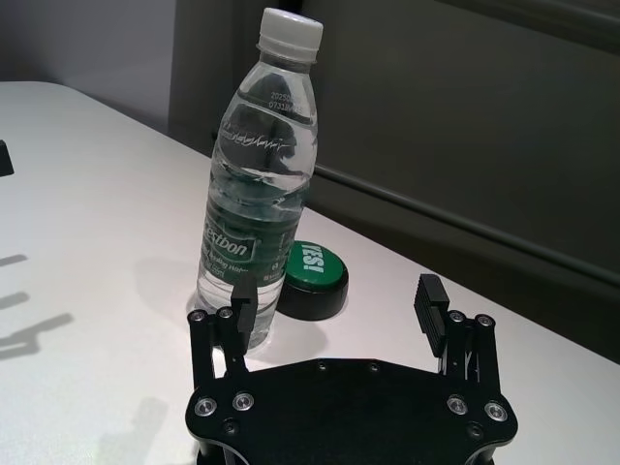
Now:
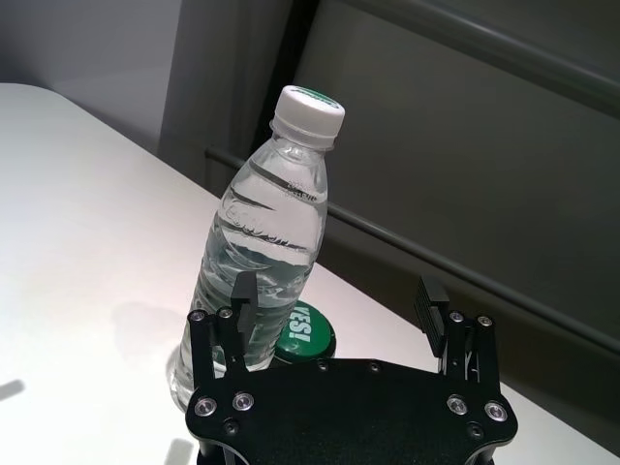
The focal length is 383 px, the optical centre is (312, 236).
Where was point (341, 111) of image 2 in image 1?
[320, 24]
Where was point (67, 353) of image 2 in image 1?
[104, 294]
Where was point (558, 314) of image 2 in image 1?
[571, 257]
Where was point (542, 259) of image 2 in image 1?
[552, 207]
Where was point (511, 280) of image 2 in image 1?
[523, 232]
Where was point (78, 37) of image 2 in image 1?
[82, 30]
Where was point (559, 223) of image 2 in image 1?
[567, 168]
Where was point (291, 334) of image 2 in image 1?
[305, 267]
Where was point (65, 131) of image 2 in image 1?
[79, 119]
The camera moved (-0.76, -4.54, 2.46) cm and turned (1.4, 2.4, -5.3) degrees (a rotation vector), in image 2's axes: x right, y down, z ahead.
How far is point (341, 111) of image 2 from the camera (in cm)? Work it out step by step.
In image 1: (320, 24)
Lens distortion: small
Corrected for the turn = (320, 24) rotated by (-1.4, -2.4, 5.3) degrees = (323, 37)
Disparity in y = 37 − 111 = -74 px
Pixels from centre = 37 − 236 = -199 px
Depth = (focal length × move down − pixels from centre × move ahead) ÷ disparity = (383 × (-4.54) − (-199) × 2.46) ÷ (-74) = (-1738.82 − (-489.54)) ÷ (-74) = -1249.28 ÷ (-74) = 16.9 cm
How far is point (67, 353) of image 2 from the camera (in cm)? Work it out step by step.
In image 1: (104, 294)
Lens distortion: small
Corrected for the turn = (104, 294) rotated by (-1.4, -2.4, 5.3) degrees = (77, 284)
Disparity in y = 284 − 353 = -69 px
Pixels from centre = 284 − 236 = 48 px
Depth = (focal length × move down − pixels from centre × move ahead) ÷ disparity = (383 × (-4.54) − 48 × 2.46) ÷ (-69) = (-1738.82 − 118.08) ÷ (-69) = -1856.9 ÷ (-69) = 26.9 cm
